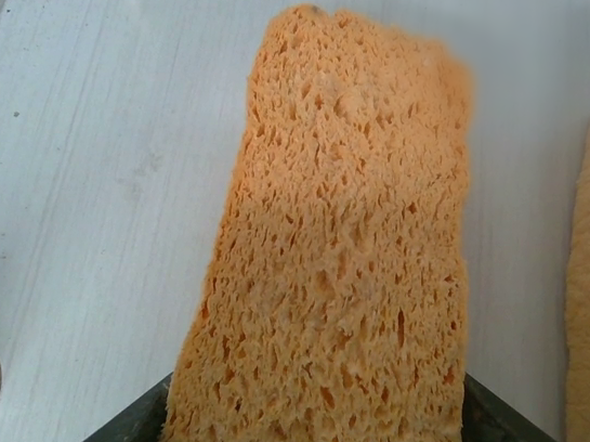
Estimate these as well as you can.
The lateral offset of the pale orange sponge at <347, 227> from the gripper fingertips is 0.006 m right.
